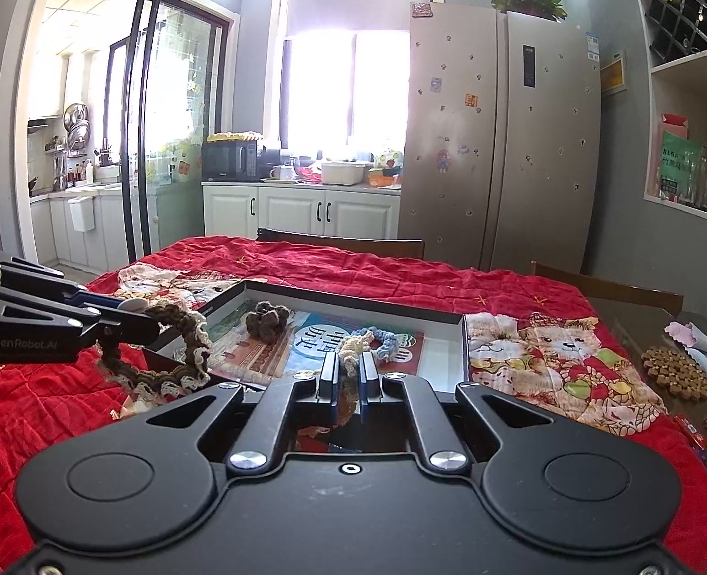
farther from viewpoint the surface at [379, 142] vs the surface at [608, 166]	The surface at [379, 142]
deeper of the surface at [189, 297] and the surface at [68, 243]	The surface at [68, 243]
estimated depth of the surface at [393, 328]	43.8 centimetres
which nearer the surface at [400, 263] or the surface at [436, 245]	The surface at [400, 263]
